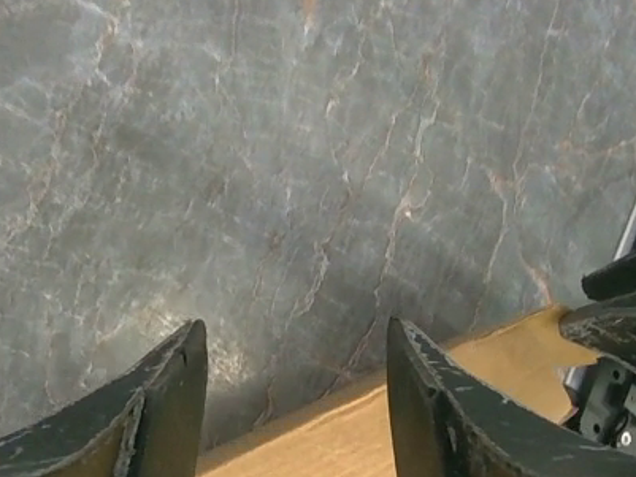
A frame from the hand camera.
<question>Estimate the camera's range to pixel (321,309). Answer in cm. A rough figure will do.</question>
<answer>34 cm</answer>
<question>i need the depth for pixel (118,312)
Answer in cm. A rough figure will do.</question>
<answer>29 cm</answer>
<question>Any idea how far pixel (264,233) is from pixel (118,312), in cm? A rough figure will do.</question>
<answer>9 cm</answer>
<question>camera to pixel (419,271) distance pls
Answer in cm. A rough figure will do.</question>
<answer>37 cm</answer>
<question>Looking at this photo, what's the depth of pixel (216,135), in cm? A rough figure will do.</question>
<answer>33 cm</answer>
